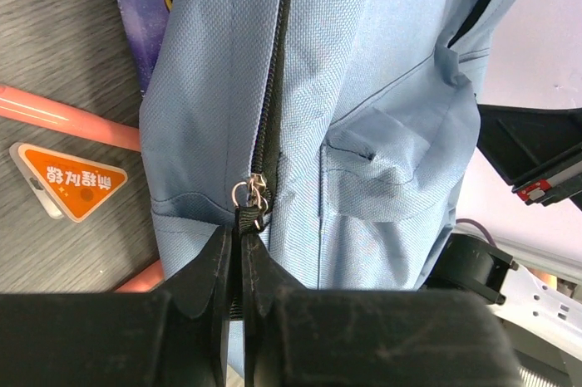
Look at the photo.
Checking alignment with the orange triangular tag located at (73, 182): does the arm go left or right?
Left
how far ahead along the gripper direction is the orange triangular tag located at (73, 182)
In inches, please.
0.8 inches
